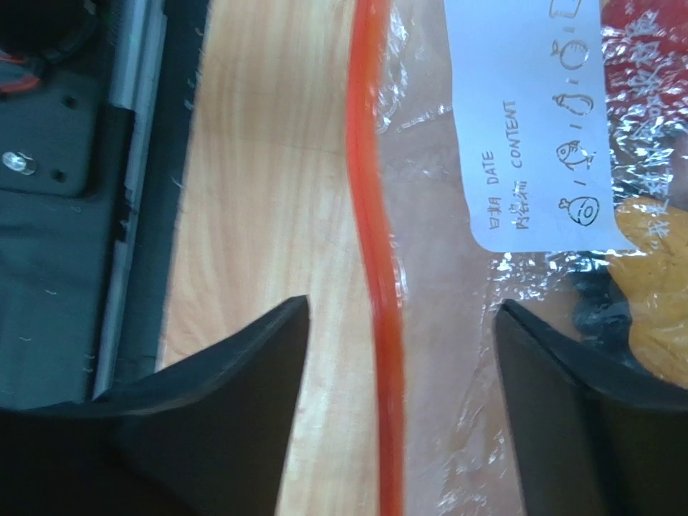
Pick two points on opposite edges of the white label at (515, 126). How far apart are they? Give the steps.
Real size: about 5.0 cm
Endpoints: (458, 135), (606, 114)
Size in pixels = sqrt((606 - 458)^2 + (135 - 114)^2) = 149 px
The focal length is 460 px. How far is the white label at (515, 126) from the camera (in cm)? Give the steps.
Depth = focal length * real size / size in pixels = 460 * 5.0 / 149 = 15.4 cm
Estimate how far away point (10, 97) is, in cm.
25.0
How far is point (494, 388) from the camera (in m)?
0.228
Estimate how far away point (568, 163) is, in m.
0.157
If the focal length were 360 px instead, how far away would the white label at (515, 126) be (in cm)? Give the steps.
Depth = focal length * real size / size in pixels = 360 * 5.0 / 149 = 12.1 cm
